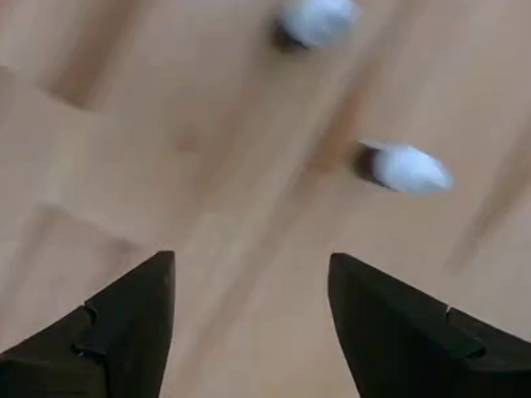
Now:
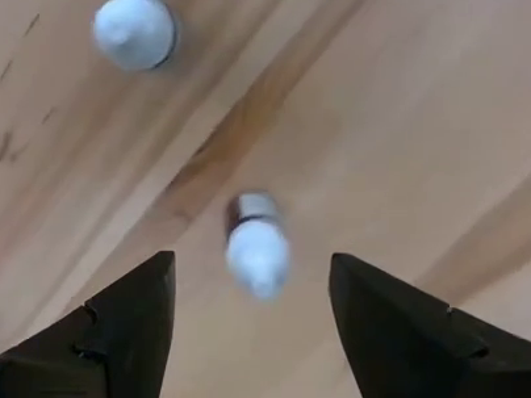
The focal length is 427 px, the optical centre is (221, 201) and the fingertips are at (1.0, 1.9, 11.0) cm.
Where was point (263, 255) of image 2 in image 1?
[423, 161]
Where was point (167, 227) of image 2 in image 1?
[308, 177]
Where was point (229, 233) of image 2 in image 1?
[363, 166]
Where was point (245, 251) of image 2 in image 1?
[408, 163]
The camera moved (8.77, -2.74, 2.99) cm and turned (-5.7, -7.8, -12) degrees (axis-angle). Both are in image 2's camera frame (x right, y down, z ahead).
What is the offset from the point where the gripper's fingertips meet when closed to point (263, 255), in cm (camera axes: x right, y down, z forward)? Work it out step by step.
Same point in image 1: (423, 161)
Lens distortion: small
Corrected for the turn = (423, 161) rotated by (5.7, 7.8, 12) degrees = (511, 166)
Parallax in x = 511 − 263 = 248 px
Pixels from centre = 511 − 221 = 290 px
Depth = (focal length × move right − pixels from centre × move ahead) ÷ parallax = (427 × 8.77 − 290 × 2.99) ÷ 248 = (3744.79 − 867.1) ÷ 248 = 2877.69 ÷ 248 = 11.6 cm
Right of the camera = (x − centre x) × depth ÷ focal length = (263 − 221) × 11.6 ÷ 427 = 1.1 cm
Down from the camera = (y − centre y) × depth ÷ focal length = (255 − 201) × 11.6 ÷ 427 = 1.5 cm
From the fingertips = (right, down, depth) − fingertips = (1.1, 1.5, 11.6) − (1.0, 1.9, 11.0) = (0.1, -0.4, 0.6) cm
Would the fingertips close on that exact spot? maybe
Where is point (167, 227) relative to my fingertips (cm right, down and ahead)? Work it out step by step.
Same point in image 1: (308, 177)
Lens distortion: small
Corrected for the turn = (308, 177) rotated by (5.7, 7.8, 12) degrees = (379, 158)
Parallax in x = 379 − 167 = 212 px
Pixels from centre = 379 − 221 = 158 px
Depth = (focal length × move right − pixels from centre × move ahead) ÷ parallax = (427 × 8.77 − 158 × 2.99) ÷ 212 = (3744.79 − 472.42) ÷ 212 = 3272.37 ÷ 212 = 15.4 cm
Right of the camera = (x − centre x) × depth ÷ focal length = (167 − 221) × 15.4 ÷ 427 = -1.9 cm
Down from the camera = (y − centre y) × depth ÷ focal length = (227 − 201) × 15.4 ÷ 427 = 0.9 cm
From the fingertips = (right, down, depth) − fingertips = (-1.9, 0.9, 15.4) − (1.0, 1.9, 11.0) = (-2.9, -1.0, 4.4) cm
Would the fingertips close on that exact spot? no
